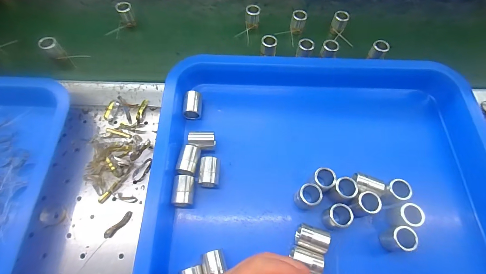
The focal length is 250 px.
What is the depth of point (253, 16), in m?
0.40
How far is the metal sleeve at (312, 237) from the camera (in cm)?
25.7
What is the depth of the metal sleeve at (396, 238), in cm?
25.8
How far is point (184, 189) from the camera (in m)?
0.27
